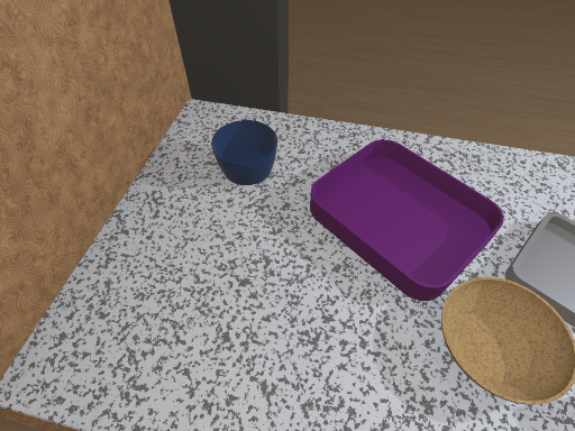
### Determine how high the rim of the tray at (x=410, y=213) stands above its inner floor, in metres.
0.041

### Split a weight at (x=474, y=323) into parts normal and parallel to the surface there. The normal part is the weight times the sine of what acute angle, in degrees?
90

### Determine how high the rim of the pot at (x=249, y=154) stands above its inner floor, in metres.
0.065

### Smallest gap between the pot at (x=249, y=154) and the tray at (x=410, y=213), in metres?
0.093

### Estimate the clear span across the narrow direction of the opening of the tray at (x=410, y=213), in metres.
0.221

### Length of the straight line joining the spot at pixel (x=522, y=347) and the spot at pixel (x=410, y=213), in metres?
0.265

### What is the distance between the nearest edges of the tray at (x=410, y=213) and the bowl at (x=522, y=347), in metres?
0.010

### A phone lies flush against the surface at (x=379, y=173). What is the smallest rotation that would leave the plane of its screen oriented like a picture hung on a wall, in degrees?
90

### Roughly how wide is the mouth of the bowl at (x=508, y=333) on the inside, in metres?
0.163

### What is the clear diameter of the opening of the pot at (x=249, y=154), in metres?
0.120

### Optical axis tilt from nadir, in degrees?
38

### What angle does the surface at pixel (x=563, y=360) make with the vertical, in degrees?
31

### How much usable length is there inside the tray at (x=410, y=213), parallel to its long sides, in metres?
0.268

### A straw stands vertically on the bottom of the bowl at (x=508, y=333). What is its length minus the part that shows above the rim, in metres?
0.042

